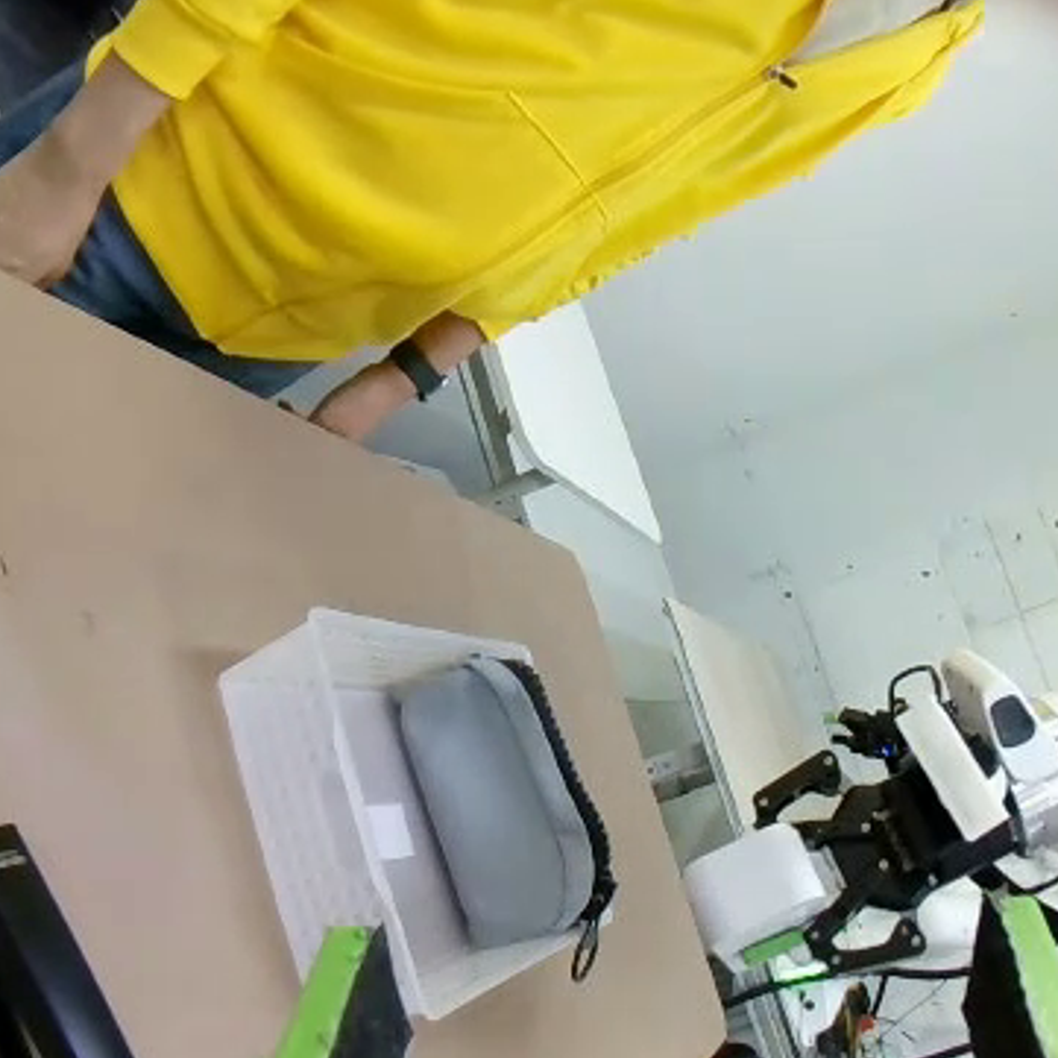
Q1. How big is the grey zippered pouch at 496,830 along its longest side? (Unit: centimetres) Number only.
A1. 18.8

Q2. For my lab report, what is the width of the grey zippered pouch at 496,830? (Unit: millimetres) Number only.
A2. 107

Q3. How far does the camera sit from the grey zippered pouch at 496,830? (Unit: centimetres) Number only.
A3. 67.4

